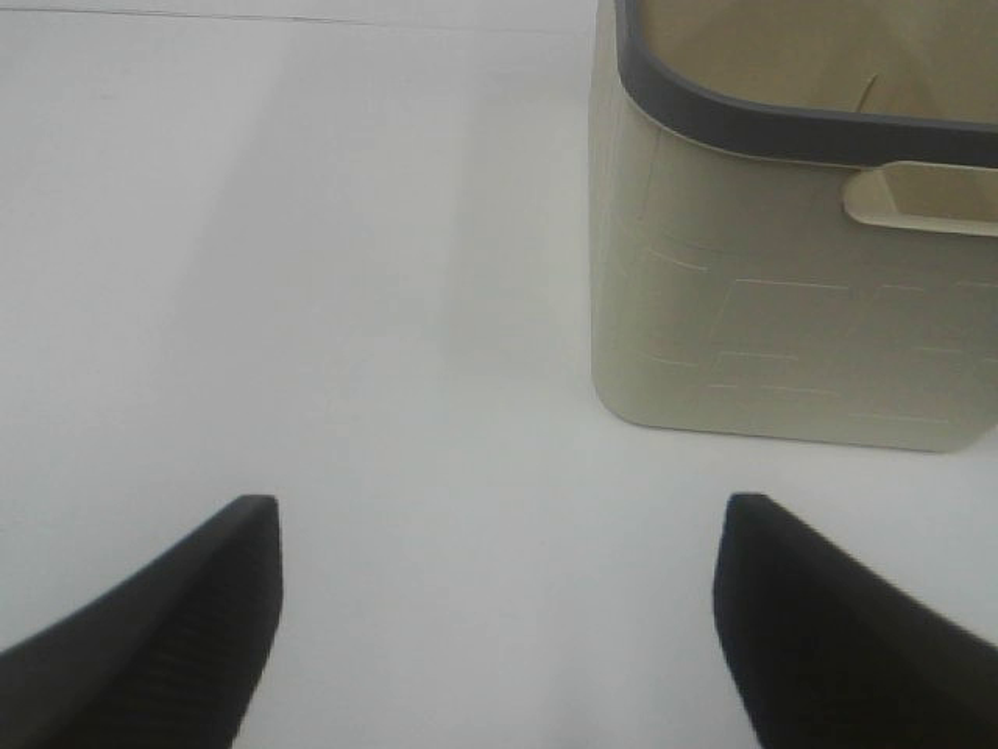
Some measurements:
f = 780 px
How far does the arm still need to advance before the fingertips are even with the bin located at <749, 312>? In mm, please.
212
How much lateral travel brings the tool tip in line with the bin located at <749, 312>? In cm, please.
11.1 right
